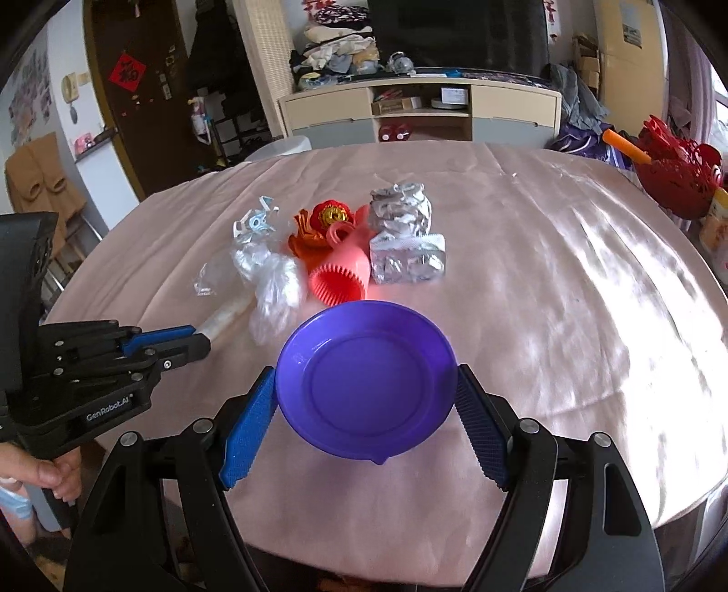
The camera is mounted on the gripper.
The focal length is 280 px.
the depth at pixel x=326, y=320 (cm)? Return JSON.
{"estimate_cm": 13.4}
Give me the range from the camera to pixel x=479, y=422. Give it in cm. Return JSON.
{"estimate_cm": 8.1}
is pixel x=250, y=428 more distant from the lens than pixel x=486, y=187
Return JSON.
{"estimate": false}
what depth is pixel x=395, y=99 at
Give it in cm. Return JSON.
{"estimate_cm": 118.5}
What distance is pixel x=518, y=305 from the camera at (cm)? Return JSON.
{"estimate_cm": 16.0}
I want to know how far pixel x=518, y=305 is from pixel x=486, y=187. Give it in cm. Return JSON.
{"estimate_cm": 17.4}
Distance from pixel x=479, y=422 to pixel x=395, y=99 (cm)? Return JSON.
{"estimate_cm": 155.4}
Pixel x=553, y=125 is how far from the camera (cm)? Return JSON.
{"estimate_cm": 96.1}
